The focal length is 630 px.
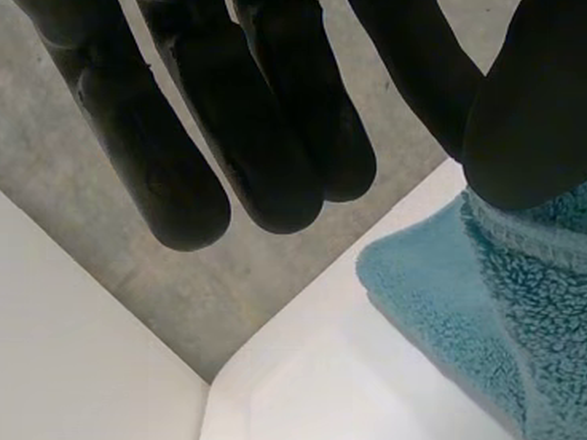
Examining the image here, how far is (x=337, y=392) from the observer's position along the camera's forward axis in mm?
402

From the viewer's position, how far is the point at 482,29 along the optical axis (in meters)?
0.64

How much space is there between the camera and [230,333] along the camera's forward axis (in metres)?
0.69

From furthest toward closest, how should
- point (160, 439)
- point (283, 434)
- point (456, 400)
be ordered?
point (160, 439)
point (283, 434)
point (456, 400)

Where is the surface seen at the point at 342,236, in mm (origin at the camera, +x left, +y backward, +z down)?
(-53, -674, 18)

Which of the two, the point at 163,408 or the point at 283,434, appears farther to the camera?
the point at 163,408

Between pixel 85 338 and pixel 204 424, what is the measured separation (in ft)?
0.43

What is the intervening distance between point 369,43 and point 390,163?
0.408ft

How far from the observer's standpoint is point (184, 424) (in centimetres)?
56.0

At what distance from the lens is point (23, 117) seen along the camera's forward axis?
643mm

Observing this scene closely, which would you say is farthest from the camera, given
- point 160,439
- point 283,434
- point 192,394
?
point 192,394

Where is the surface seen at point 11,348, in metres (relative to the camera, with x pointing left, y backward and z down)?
(0.197, -0.458, 0.091)

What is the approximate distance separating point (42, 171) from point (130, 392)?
0.836 feet

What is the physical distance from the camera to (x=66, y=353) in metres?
0.51

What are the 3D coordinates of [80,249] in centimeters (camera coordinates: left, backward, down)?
(21.7, -66.6, 3.1)

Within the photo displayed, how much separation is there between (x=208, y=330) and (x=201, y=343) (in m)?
0.02

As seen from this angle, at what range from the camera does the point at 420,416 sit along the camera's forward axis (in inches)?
11.97

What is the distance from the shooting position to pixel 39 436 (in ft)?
1.33

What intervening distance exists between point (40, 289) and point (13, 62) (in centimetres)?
23.2

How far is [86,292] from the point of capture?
619mm

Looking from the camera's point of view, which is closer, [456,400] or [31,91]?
[456,400]

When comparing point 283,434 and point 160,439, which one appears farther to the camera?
point 160,439

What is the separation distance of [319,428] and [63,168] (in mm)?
408
